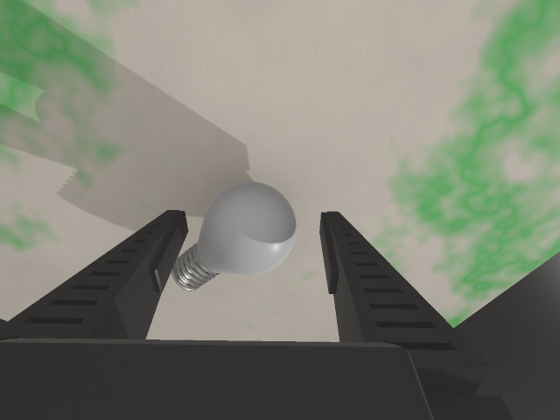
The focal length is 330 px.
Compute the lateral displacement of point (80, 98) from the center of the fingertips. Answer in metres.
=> 0.055 metres left
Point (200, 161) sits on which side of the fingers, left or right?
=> left
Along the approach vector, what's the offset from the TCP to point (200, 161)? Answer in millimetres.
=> 15 millimetres
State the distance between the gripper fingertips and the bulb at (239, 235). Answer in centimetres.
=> 1.6 centimetres
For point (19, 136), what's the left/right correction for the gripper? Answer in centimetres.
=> 7.9 centimetres left
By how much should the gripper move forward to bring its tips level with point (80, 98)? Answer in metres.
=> 0.015 metres
